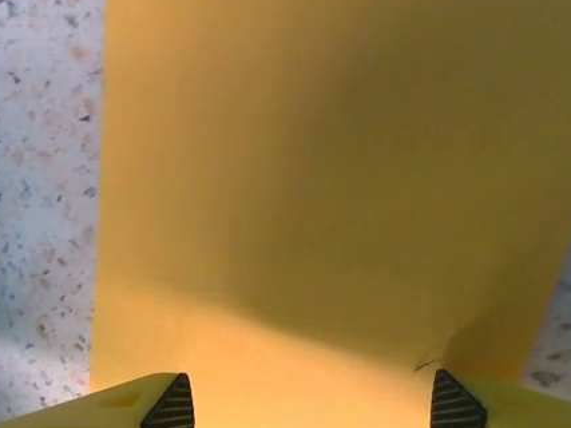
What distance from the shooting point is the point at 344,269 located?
101 millimetres

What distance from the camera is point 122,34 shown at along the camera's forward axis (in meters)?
0.107

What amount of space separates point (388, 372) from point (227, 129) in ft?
0.189

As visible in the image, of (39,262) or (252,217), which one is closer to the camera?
(252,217)

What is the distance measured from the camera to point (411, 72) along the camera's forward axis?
8.6 cm

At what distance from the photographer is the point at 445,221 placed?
91 mm

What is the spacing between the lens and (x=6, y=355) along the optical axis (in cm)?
15.5

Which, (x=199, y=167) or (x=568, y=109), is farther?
(x=199, y=167)

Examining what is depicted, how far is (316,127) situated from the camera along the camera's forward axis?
3.77 inches

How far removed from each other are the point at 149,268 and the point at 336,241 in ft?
0.154

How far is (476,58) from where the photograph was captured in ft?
0.267

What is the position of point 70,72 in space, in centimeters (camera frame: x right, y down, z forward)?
(-4.7, -3.1, 11.5)

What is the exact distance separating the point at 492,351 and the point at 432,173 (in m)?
0.034

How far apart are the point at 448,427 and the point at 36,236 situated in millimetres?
107

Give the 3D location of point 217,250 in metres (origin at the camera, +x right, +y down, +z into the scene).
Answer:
(-0.014, 0.008, 0.113)

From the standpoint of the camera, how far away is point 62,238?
5.17 inches

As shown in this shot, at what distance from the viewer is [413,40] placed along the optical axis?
0.277 feet

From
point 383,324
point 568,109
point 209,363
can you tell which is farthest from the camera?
point 209,363

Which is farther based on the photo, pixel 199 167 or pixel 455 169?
pixel 199 167

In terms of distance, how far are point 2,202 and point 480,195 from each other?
11.7 cm

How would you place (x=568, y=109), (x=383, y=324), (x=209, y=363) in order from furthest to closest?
(x=209, y=363) → (x=383, y=324) → (x=568, y=109)

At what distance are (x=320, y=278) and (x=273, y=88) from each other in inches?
1.49

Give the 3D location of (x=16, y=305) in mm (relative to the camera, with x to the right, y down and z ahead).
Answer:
(-74, 25, 146)
